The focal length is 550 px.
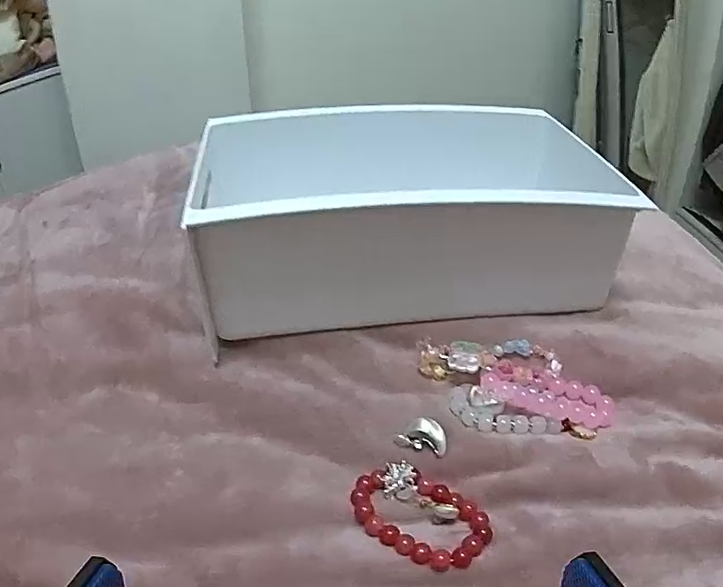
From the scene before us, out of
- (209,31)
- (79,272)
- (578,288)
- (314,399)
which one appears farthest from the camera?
(209,31)

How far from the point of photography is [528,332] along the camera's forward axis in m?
0.359

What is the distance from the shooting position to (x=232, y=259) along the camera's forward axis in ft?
1.016

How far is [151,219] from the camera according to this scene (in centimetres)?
48.3

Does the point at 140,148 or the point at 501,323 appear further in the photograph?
the point at 140,148

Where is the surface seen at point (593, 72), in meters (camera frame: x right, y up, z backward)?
(0.595, 0.604, -1.249)

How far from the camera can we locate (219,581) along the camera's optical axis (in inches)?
8.70

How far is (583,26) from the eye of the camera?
1199mm

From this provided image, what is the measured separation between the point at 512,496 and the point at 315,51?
3.833 ft

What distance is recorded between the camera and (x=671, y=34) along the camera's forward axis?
160.3cm

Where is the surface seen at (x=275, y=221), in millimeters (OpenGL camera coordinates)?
(-47, 40, -296)

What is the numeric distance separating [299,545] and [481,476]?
102mm

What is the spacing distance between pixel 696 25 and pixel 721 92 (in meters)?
0.234

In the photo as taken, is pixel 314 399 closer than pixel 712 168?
Yes

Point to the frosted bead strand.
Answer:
[497,421]

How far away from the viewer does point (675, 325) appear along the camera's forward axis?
0.353 m

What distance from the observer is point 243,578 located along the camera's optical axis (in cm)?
22.2

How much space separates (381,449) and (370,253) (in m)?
0.114
